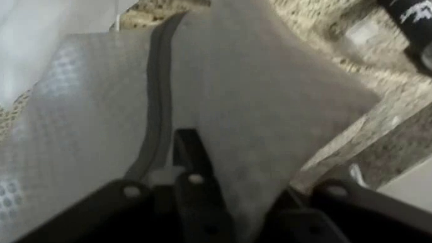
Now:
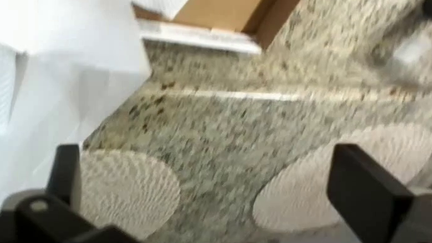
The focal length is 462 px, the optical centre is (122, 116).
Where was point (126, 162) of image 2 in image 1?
hidden
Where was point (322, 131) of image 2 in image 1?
hidden
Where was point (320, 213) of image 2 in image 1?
hidden
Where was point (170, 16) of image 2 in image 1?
out of view
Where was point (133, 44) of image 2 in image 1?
out of view
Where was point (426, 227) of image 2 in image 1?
on the gripper
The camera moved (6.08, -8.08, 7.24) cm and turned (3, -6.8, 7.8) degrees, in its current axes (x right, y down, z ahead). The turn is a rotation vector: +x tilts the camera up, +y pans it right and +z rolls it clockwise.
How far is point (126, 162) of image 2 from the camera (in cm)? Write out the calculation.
Match in image 1: hidden, so can't triangulate
Estimated depth ~ 70.1 cm
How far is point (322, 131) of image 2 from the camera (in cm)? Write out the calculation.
Match in image 1: hidden, so can't triangulate
Estimated depth ~ 77.0 cm
